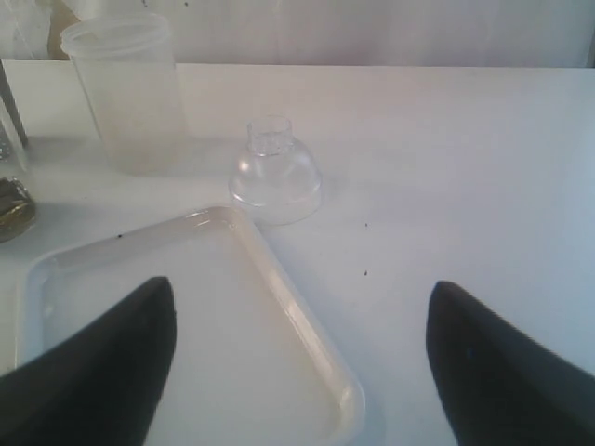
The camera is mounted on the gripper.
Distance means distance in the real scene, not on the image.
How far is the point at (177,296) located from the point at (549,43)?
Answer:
Close to 63.0 cm.
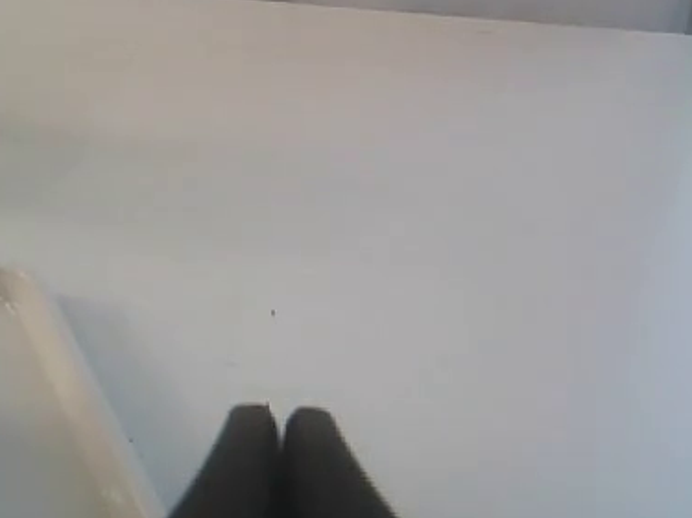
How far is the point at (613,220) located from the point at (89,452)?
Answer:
Close to 29.9 cm.
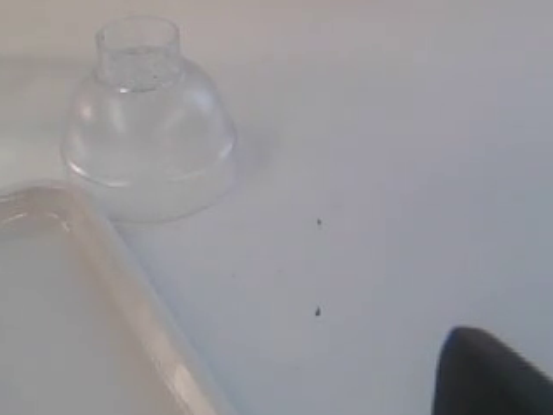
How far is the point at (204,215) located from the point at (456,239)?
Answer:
Close to 11.3 cm.
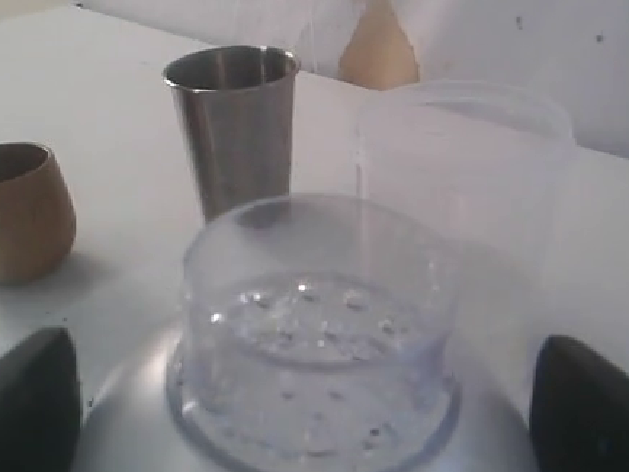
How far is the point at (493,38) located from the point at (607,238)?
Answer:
Close to 22.4 cm.
